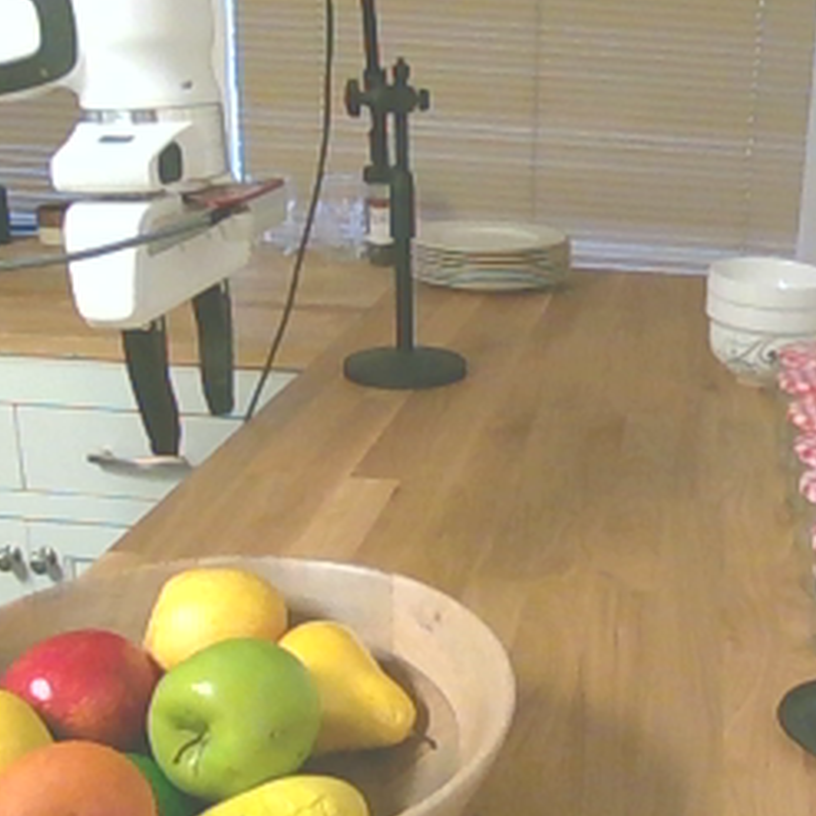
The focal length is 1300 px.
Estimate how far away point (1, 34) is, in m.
0.765
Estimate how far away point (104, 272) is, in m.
0.759
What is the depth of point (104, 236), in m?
0.755
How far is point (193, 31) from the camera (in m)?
0.790
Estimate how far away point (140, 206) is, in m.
0.759
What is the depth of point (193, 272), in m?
0.846
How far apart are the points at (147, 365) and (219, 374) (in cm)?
10.4
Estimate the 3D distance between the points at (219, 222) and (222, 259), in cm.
2.5
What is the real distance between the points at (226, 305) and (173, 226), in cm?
10.3
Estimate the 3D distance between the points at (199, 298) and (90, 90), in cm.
16.6
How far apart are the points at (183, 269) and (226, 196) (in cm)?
9.3
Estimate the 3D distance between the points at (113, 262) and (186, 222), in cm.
9.3
